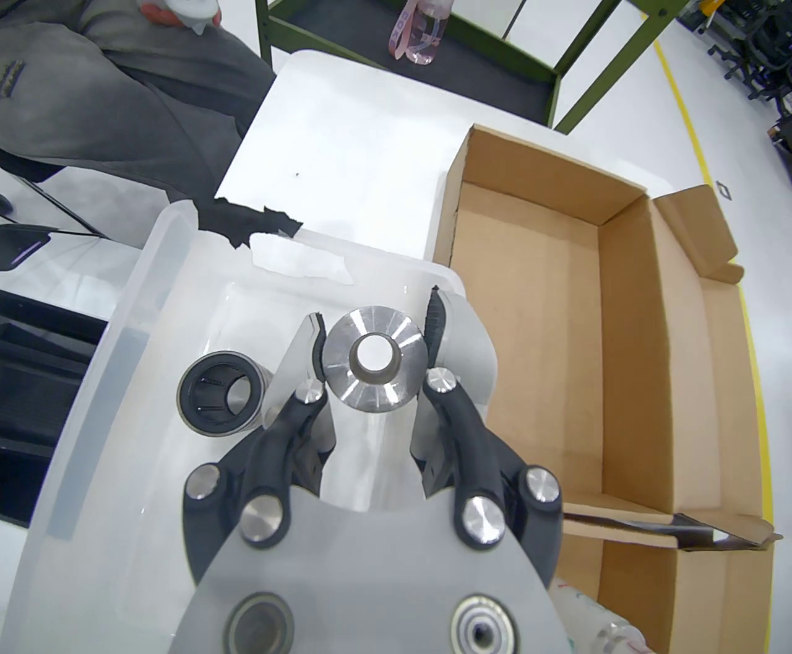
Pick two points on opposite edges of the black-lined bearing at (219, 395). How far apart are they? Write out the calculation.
Physical size ≈ 5.1 cm
Endpoints: (208, 436), (233, 351)
Apparent size = sqrt((233 - 208)^2 + (436 - 351)^2) = 89 px
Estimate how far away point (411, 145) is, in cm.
35.3
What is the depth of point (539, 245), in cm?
33.8
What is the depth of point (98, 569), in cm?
18.7
